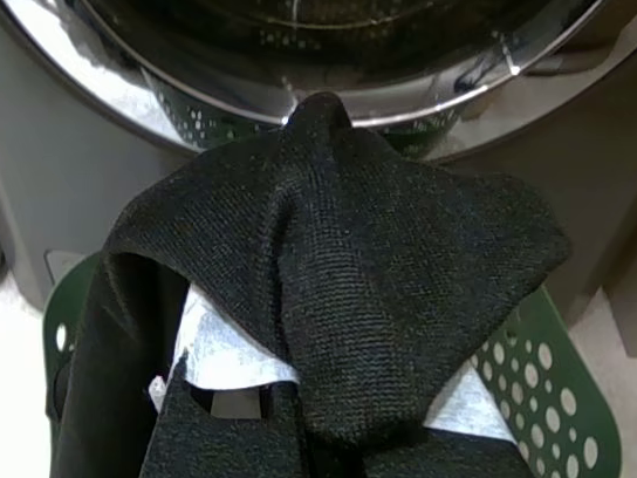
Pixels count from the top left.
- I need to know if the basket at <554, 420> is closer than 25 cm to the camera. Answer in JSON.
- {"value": false}
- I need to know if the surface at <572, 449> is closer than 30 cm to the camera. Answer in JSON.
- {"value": false}
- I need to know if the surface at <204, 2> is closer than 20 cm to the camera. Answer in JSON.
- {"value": false}
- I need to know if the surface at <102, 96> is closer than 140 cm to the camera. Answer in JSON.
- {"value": true}
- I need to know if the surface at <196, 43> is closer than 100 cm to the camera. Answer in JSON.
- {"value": true}
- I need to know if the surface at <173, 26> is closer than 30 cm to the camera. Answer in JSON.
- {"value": false}
